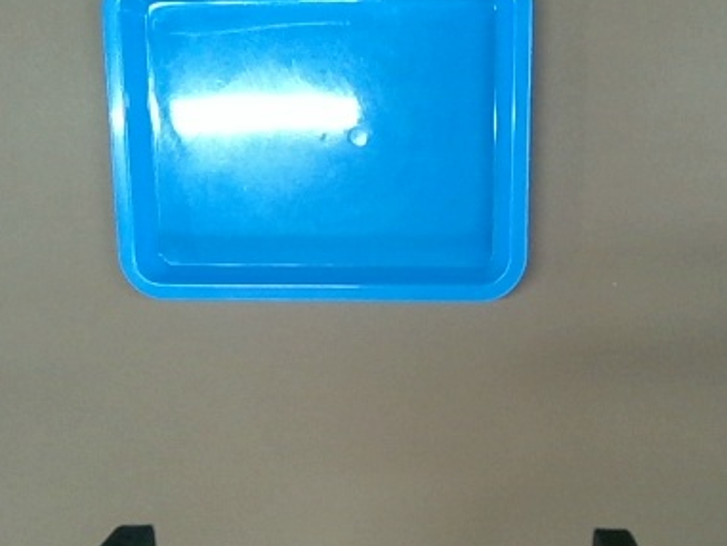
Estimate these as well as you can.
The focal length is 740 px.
Say the depth of the point at (x=428, y=466). Use cm. -> Roughly 64.8 centimeters
How far off is the point at (x=367, y=94) from whoever took this picture? Use cm. -> Roughly 60.6 centimeters
At what distance from the camera does the point at (x=130, y=308) appear? Use cm. -> Roughly 65.5 centimeters
What's the distance from my viewpoint to the point at (x=149, y=449)? Use cm. -> Roughly 67.4 centimeters
